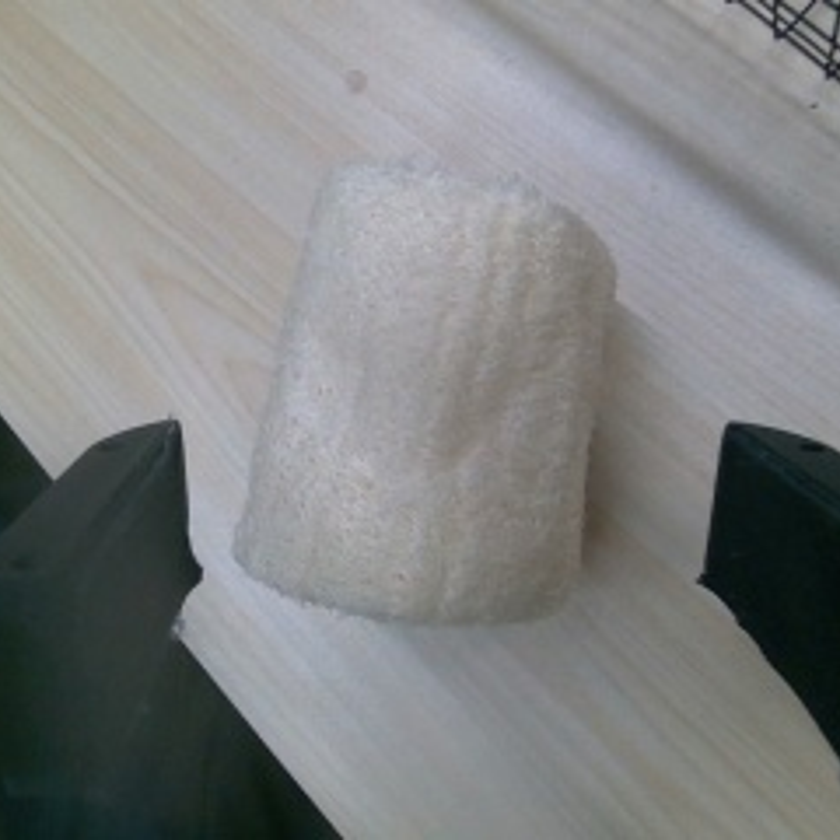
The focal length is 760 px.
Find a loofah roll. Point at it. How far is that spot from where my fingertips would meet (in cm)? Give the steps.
Where the fingertips would meet: at (440, 463), depth ≈ 11.2 cm
Loofah roll: at (435, 393), depth ≈ 12.6 cm
Ahead = object depth - fingertip depth = 12.6 - 11.2 = 1.4 cm
Right of the fingertips ≈ 0.0 cm
Down from the fingertips ≈ -1.1 cm
Total distance = sqrt(ahead^2 + right^2 + down^2) = sqrt(1.4^2 + 0.0^2 + (-1.1)^2) = 1.8 cm
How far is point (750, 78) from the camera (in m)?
0.16
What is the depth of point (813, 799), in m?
0.15
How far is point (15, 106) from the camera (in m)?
0.25
